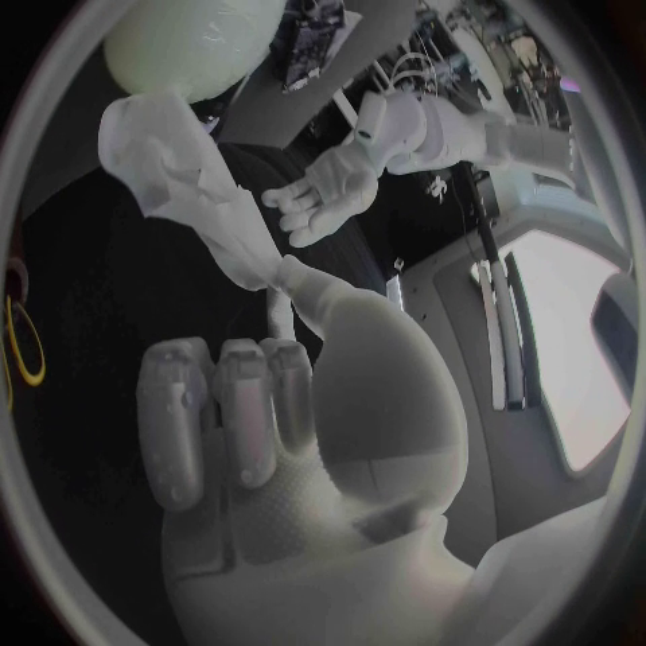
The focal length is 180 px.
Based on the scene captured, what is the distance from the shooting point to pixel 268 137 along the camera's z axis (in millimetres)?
451

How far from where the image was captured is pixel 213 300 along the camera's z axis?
513 millimetres

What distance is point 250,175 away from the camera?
763mm

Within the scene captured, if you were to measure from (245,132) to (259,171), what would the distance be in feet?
1.79

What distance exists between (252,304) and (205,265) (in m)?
0.20

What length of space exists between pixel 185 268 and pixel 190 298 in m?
0.08

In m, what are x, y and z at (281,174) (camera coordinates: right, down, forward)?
(-0.229, -0.757, 0.992)

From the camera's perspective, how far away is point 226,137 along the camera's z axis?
0.32 meters

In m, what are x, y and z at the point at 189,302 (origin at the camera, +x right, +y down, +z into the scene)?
(-0.377, -0.048, 0.448)

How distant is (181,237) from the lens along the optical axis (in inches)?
17.79

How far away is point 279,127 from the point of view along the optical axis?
44.3 centimetres

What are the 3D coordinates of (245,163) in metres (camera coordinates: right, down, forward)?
(-0.372, -0.656, 0.750)

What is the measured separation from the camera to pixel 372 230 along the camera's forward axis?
8.043 feet

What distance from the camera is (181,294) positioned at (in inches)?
16.98

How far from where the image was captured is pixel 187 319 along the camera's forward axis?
1.430 feet
